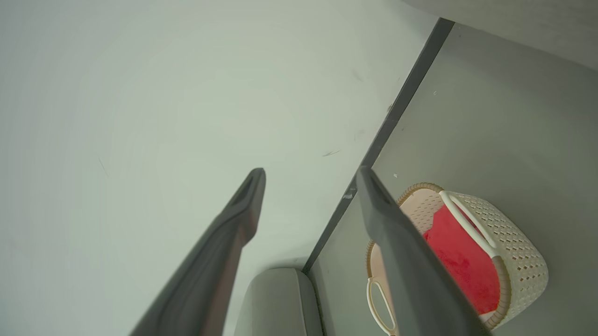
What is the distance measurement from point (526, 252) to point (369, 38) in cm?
47.7

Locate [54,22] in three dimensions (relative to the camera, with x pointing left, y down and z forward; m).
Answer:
(0.454, -0.269, 0.400)

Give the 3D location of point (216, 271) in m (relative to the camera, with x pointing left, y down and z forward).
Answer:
(0.023, 0.029, 0.064)

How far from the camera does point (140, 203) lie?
760mm

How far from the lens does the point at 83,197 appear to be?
0.70 metres

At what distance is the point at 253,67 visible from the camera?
51.9 centimetres

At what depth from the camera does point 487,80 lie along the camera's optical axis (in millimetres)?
447

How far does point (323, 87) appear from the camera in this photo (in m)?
0.58

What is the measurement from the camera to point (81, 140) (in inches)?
22.60

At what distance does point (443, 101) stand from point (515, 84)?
0.15 m

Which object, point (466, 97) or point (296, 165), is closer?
point (466, 97)

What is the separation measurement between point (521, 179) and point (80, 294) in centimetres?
178.2

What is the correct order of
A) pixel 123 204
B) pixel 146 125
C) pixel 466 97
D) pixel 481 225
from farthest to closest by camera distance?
1. pixel 123 204
2. pixel 146 125
3. pixel 466 97
4. pixel 481 225

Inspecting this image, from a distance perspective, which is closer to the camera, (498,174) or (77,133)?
(498,174)

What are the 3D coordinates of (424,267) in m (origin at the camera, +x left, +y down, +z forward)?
(-0.035, 0.028, 0.064)

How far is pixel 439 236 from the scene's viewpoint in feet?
1.32

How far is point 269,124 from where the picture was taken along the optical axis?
0.63 meters

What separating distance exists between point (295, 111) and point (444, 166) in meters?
0.39

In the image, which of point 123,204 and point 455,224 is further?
point 123,204

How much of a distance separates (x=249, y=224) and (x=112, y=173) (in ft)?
2.55

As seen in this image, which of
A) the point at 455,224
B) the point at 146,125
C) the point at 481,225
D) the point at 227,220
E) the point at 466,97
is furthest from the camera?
the point at 146,125

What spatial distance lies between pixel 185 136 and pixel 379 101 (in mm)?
532

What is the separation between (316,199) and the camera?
35.48 inches
